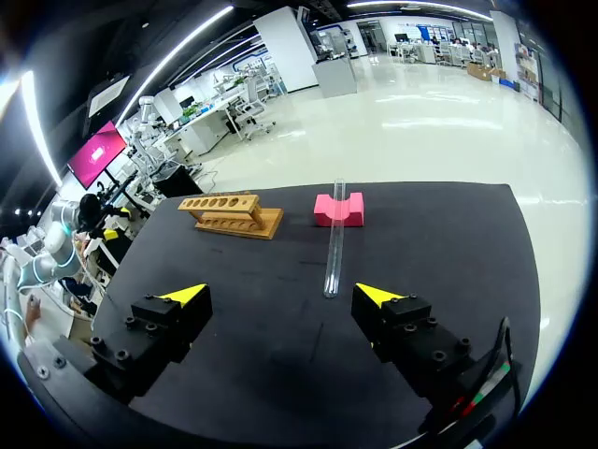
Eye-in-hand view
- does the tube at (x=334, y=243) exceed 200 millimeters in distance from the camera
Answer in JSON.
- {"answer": true}
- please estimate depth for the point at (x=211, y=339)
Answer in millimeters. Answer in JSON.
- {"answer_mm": 269}
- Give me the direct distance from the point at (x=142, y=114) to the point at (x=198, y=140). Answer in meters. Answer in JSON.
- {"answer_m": 1.468}
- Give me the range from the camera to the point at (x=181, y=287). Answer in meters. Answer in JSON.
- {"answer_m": 0.369}
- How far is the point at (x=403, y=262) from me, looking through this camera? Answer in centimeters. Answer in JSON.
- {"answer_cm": 24.3}
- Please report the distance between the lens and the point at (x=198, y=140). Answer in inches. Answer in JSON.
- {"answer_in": 132.3}
